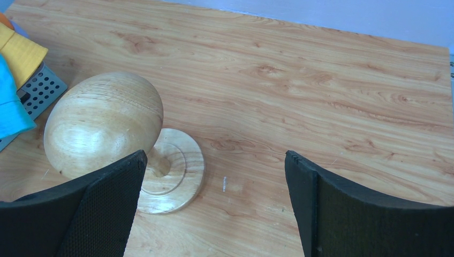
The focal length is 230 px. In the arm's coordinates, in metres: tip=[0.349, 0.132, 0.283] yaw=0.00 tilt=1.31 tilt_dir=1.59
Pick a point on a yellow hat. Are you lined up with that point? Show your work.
Yellow hat: at (22, 53)
Going straight down, the gripper lands at: (230, 206)
Error right in the image ≈ -0.351 m
Error up in the image ≈ 0.233 m
Image right, in the arm's axes = (cos(yaw), sin(yaw)) = (cos(0.00), sin(0.00)) = (1.000, 0.000)
Image up, in the arm's axes = (-sin(yaw), cos(yaw)) = (0.000, 1.000)
Move = error right × image right + error up × image up = -0.351 × (1.000, 0.000) + 0.233 × (0.000, 1.000) = (-0.351, 0.233) m
Goal = tip + move = (0.349, 0.132) + (-0.351, 0.233) = (-0.002, 0.365) m
Length of the move = √((-0.351)² + 0.233²) = 0.421 m
Lined up (within 0.02 m)? 0.421 ≥ 0.02, so no
